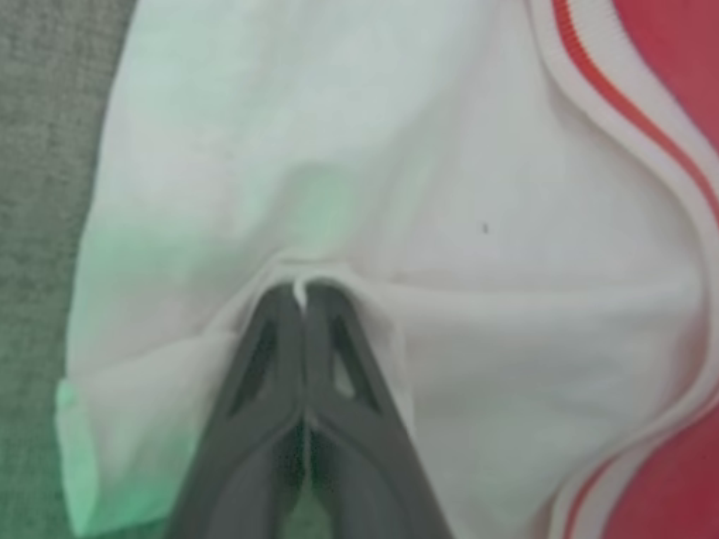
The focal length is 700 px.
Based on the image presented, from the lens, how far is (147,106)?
91 mm

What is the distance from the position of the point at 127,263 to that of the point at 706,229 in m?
0.098

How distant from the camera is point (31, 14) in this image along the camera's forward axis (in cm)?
8.3

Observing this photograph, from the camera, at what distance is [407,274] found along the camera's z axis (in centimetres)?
10.7

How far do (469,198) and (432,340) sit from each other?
0.081ft

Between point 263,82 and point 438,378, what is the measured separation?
0.166 ft

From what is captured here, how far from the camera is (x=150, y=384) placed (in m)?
0.089

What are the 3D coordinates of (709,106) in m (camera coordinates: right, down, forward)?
(0.068, -0.032, 0.136)

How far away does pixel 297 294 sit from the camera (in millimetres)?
92

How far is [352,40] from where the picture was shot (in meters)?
0.104

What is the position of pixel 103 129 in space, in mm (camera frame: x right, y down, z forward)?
(-34, -19, 89)

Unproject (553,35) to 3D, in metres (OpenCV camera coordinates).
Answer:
(0.034, -0.041, 0.118)

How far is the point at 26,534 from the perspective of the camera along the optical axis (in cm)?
8.7

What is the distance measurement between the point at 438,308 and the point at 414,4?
4.8 cm

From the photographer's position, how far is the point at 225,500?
0.067m

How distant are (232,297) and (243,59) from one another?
0.111ft

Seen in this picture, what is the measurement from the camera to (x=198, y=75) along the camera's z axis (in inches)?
3.68
